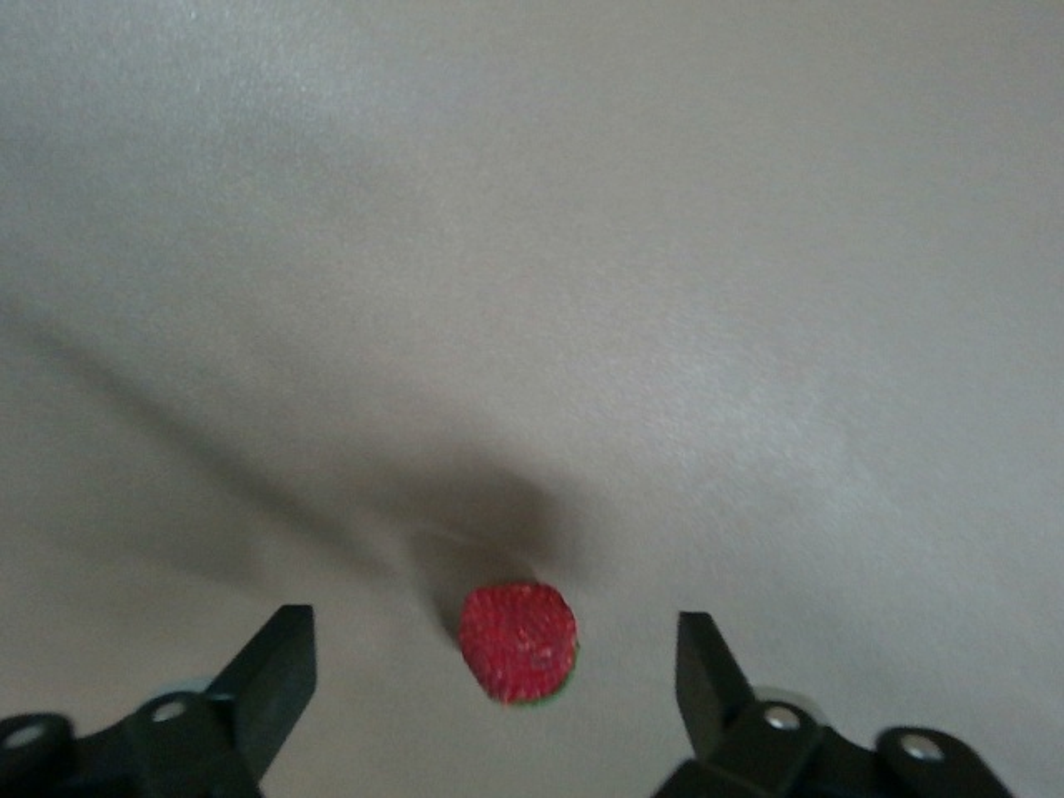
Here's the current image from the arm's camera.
For a two-finger grasp, how wide is the dark red strawberry near (519,624) in mm? A rough figure will do. 28mm
